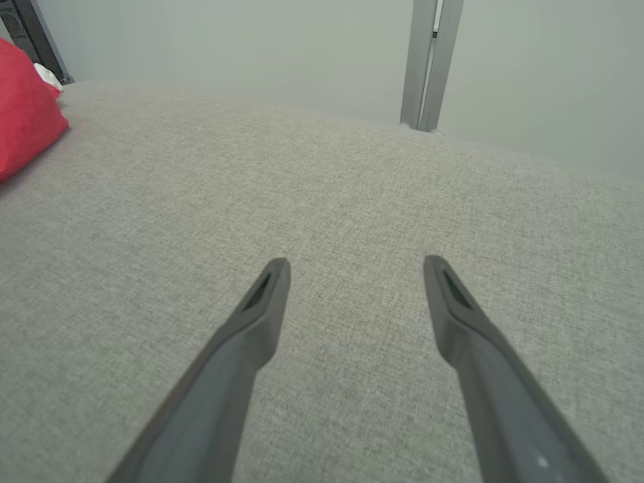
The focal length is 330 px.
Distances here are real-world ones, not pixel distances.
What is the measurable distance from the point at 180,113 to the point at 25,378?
27.3 centimetres

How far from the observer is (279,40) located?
0.648 meters

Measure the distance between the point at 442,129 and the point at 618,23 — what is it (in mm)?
286

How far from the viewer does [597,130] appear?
0.499 meters

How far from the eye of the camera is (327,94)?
0.673 m

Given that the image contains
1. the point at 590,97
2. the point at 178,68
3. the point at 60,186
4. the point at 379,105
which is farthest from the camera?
the point at 178,68

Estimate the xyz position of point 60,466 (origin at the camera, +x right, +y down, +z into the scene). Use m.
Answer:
(-0.091, 0.079, 0.116)

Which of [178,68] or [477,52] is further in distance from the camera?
[178,68]

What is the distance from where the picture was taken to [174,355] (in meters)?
0.142

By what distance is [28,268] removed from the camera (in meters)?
0.184

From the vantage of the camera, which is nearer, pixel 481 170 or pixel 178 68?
pixel 481 170

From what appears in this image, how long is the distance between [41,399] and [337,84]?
654mm

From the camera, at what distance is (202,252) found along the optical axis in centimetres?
18.4

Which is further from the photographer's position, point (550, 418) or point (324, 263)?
point (324, 263)

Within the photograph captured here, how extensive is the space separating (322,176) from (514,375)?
19.5 cm

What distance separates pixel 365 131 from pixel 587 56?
41.0cm

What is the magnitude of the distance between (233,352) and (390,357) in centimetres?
8.1

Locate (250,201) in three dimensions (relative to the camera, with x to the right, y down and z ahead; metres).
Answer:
(-0.046, -0.026, 0.218)

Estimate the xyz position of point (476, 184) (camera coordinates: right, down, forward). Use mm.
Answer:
(113, -42, 234)

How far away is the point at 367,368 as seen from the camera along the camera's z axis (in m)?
0.133

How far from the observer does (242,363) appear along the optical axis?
75 mm

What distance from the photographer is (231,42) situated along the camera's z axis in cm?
69.6

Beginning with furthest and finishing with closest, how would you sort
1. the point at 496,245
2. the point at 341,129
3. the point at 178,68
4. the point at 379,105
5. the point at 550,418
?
the point at 178,68
the point at 379,105
the point at 341,129
the point at 496,245
the point at 550,418
